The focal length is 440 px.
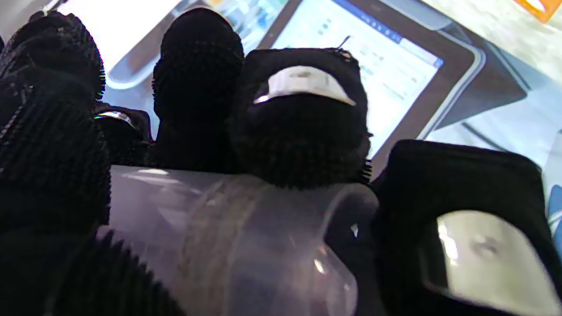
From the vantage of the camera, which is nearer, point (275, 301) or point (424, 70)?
point (275, 301)

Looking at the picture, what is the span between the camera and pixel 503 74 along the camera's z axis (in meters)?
0.707

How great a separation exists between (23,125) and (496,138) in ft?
2.264

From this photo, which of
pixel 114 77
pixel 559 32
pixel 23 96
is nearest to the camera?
pixel 23 96

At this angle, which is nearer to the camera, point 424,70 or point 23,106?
point 23,106

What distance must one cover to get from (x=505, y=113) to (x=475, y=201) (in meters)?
0.664

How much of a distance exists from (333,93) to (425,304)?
3.7cm

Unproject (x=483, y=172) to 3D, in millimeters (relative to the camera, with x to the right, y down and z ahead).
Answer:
(34, 2, 86)

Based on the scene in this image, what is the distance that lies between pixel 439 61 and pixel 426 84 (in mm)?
43

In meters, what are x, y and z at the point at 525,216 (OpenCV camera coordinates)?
(0.037, 0.009, 0.080)

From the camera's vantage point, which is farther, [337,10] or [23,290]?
[337,10]

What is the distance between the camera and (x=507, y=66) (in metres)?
0.709

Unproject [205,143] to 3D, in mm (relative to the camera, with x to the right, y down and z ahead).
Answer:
(-21, -4, 118)

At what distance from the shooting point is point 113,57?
1.129 meters

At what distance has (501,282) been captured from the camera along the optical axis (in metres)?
0.072

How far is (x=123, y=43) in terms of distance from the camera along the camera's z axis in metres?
1.125

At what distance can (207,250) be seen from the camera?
0.270 ft

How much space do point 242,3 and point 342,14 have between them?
0.805 ft

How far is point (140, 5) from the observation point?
3.780ft

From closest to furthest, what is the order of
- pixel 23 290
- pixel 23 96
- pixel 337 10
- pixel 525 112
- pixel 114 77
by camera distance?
pixel 23 290 < pixel 23 96 < pixel 525 112 < pixel 337 10 < pixel 114 77

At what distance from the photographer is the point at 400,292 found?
0.078 meters

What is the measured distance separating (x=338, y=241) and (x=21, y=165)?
0.056 metres

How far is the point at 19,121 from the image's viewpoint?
0.068 m
